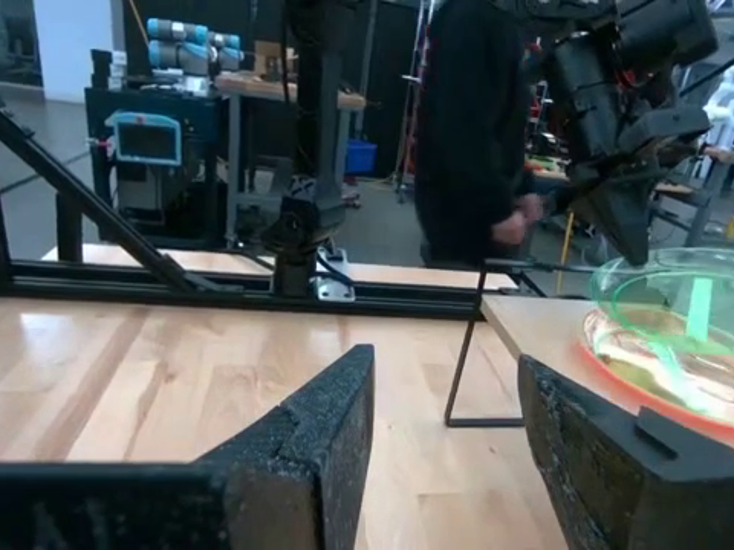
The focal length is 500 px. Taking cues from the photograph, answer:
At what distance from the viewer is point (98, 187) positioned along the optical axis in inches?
94.87

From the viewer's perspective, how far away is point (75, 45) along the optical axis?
440.7 centimetres

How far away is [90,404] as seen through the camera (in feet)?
1.476

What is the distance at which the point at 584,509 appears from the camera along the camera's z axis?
7.3 cm

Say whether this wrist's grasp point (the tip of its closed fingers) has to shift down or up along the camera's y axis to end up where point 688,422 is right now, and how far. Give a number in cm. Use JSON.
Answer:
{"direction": "down", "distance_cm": 6.6}

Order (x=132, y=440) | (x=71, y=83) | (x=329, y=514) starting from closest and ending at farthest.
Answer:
(x=329, y=514)
(x=132, y=440)
(x=71, y=83)

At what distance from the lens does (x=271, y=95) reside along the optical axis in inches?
93.04

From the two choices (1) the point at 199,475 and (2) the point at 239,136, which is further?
(2) the point at 239,136

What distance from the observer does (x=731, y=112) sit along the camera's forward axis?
9.104ft

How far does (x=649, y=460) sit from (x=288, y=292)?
24.21 inches

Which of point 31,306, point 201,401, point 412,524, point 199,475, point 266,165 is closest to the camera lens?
point 199,475

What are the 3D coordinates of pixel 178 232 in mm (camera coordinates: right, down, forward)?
(-1025, -230, 2724)

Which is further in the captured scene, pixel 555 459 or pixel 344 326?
pixel 344 326

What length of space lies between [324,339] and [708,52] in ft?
1.547

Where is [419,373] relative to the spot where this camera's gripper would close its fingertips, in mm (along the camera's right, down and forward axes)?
(45, 94, 449)

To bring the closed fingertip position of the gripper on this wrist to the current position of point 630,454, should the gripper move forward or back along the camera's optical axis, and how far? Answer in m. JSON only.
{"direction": "back", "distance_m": 0.049}

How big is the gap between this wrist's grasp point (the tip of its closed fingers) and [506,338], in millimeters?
283

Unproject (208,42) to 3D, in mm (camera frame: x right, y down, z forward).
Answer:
(-749, -1109, 2360)

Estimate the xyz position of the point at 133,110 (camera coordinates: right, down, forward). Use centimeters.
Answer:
(-105.4, -74.6, 226.8)

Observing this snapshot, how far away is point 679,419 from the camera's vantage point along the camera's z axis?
27.3cm

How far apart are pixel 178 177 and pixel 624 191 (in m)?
2.554

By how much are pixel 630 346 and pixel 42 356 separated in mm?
541

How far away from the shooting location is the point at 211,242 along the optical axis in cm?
274.2

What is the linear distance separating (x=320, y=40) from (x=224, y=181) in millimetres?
2446

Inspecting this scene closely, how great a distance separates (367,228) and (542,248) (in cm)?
120.3

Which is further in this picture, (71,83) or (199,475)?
(71,83)

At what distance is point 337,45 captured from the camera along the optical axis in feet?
1.803
